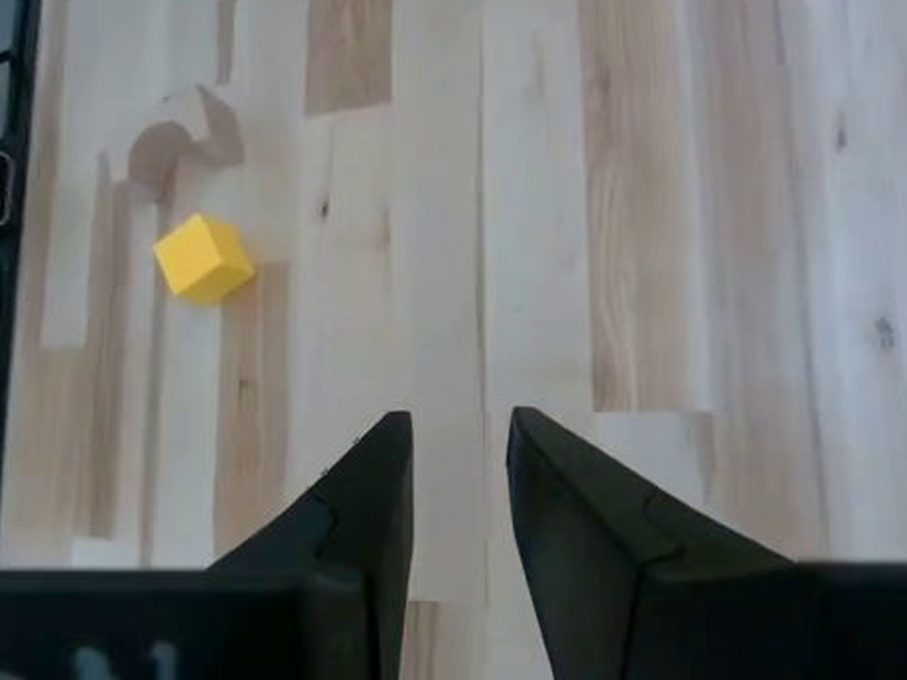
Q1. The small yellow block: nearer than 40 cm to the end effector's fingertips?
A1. yes

